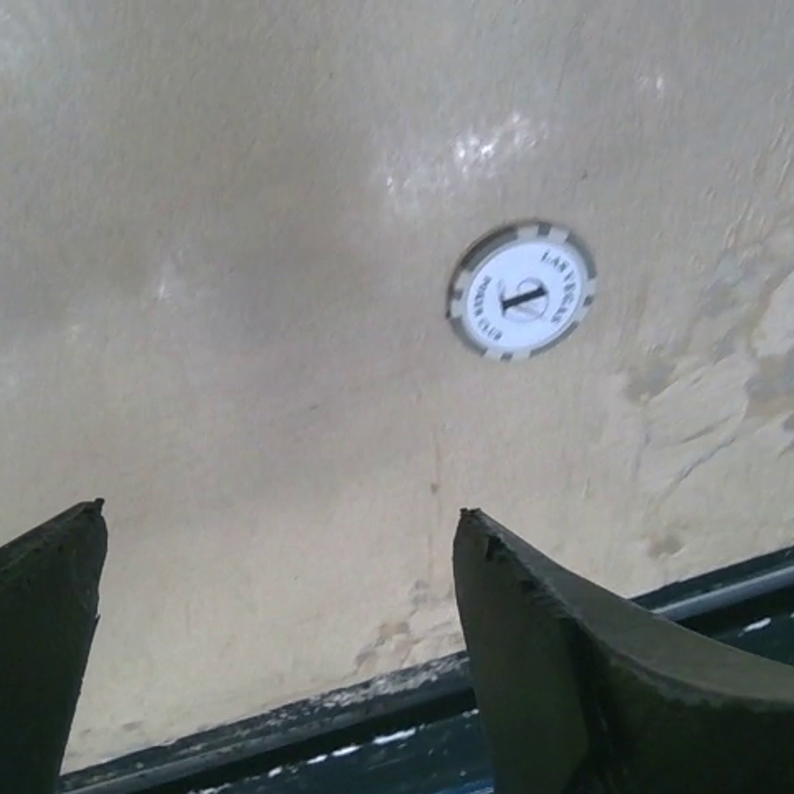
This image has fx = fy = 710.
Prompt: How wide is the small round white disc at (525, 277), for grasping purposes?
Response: About 1.5 in, judging by the image.

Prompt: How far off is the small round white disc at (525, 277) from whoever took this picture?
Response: Roughly 7.4 in.

